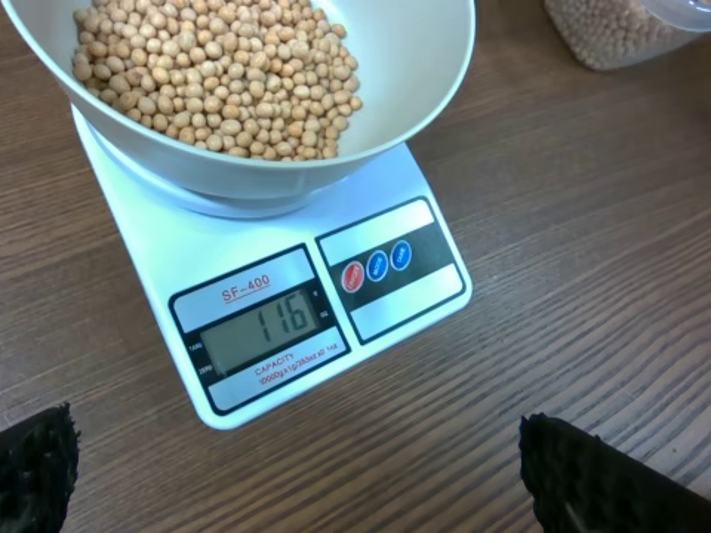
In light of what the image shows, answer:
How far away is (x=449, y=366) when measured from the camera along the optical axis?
25.7 centimetres

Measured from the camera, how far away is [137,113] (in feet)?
0.58

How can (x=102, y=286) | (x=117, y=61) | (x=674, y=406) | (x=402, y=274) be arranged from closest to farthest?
(x=117, y=61) < (x=102, y=286) < (x=402, y=274) < (x=674, y=406)

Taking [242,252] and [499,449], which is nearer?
[242,252]

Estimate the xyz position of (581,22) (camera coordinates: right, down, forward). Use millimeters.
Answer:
(151, -165, 337)

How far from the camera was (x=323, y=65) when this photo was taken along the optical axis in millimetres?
227

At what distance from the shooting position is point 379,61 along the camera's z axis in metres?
0.23

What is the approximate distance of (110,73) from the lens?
0.598ft

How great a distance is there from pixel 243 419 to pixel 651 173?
0.32 metres

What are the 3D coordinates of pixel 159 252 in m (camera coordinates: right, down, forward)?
(-0.085, -0.006, 0.201)

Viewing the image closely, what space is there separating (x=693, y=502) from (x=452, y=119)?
271 mm

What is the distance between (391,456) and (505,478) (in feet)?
0.21

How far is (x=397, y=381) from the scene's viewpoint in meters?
0.24

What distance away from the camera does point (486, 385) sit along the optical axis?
10.28 inches

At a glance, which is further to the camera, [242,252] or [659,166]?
[659,166]

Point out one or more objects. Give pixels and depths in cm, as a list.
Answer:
- flat square scale (139, 193): 20.5 cm

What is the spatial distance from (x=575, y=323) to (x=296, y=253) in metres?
0.17

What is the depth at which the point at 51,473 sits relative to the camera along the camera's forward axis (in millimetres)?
82
